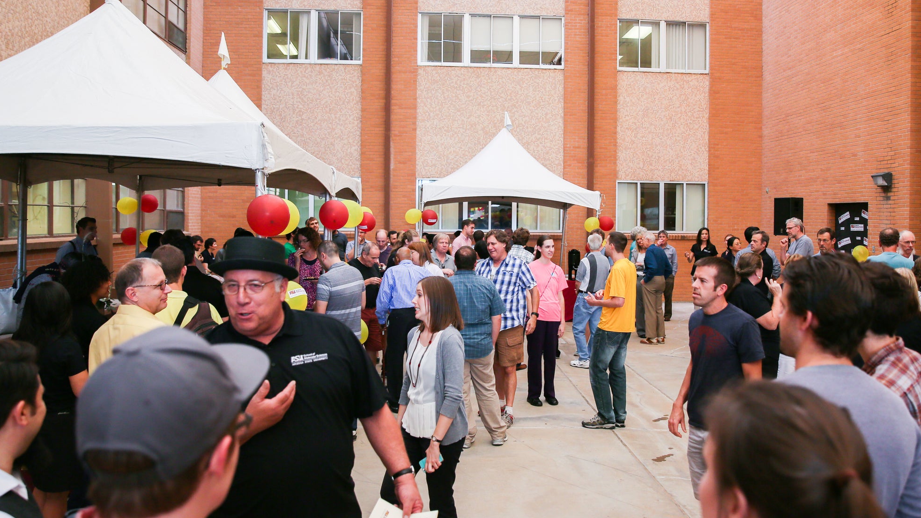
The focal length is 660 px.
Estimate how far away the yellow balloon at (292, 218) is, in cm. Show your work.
Edges: (288, 199), (285, 234)
Real size: about 34.5 cm
Size in the image = sqrt((288 - 285)^2 + (234 - 199)^2) = 35 px
Depth = focal length * real size / size in the image = 660 * 34.5 / 35 = 650.6 cm
